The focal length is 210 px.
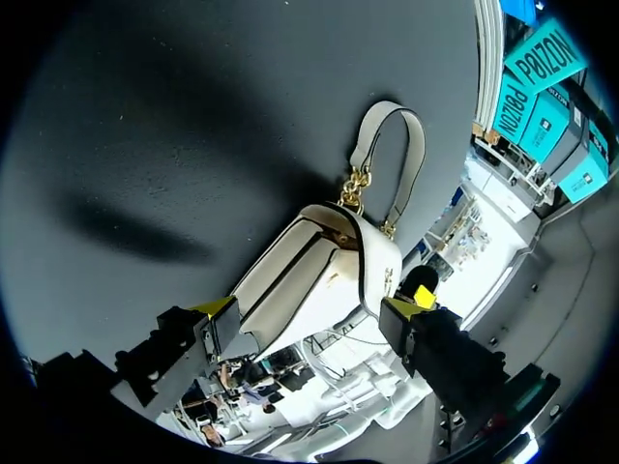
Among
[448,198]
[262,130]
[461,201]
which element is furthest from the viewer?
[461,201]

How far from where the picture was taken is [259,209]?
4.91 inches

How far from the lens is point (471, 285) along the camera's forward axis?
388.7 cm

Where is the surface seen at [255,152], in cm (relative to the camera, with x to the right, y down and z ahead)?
(-2.7, -3.9, 9.6)

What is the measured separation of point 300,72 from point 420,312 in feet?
0.413

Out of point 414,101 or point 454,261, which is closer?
point 414,101

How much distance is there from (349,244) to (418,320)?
68 millimetres

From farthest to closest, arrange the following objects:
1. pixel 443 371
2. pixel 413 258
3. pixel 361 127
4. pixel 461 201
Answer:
pixel 461 201 > pixel 413 258 > pixel 361 127 > pixel 443 371

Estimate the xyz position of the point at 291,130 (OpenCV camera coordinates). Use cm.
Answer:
(-0.9, -5.2, 9.9)

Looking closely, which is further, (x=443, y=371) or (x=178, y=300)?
(x=178, y=300)

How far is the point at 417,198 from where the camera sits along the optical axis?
1.031 ft

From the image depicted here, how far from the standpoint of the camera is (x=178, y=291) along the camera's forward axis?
12.4cm

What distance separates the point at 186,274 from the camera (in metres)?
0.119

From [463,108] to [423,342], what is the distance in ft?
1.126

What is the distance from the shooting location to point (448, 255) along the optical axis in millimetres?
4357

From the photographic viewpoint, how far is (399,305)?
0.091m

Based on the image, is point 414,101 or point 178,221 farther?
point 414,101

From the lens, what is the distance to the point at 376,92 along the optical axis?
11.0cm

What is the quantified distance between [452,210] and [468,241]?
99.6 cm

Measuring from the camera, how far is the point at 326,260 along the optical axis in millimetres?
125

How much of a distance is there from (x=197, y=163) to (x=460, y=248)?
18.966 ft

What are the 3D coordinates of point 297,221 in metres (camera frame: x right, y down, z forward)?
(-0.008, -0.006, 0.142)

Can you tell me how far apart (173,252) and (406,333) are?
0.425 feet
